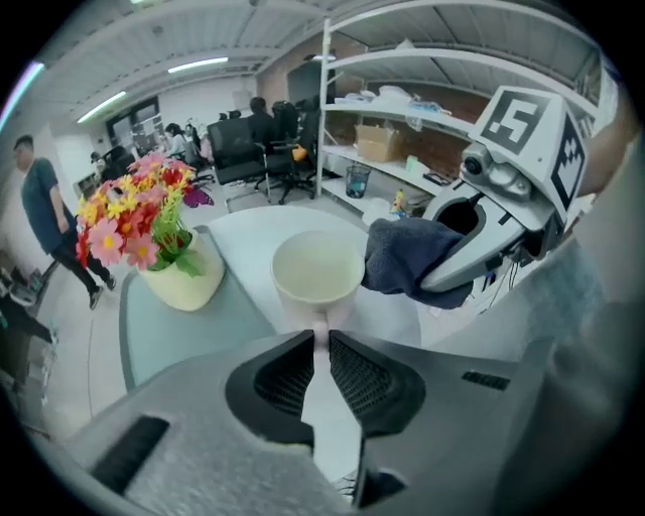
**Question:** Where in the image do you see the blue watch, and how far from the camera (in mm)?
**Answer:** No blue watch in view, so I can't say.

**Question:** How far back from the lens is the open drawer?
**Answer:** I can't spot any open drawer.

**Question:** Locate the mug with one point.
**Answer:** (318, 270)

